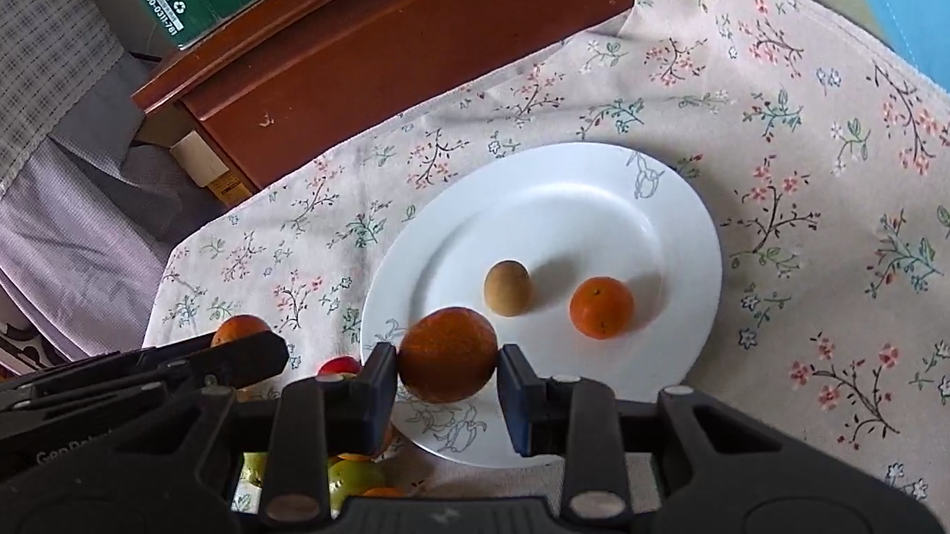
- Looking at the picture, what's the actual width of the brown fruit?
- 1.0 in.
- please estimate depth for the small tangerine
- 9.0 in.
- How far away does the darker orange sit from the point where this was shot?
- 5.4 in.
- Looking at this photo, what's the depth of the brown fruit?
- 10.5 in.
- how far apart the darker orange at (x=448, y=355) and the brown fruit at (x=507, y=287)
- 5.2 in.
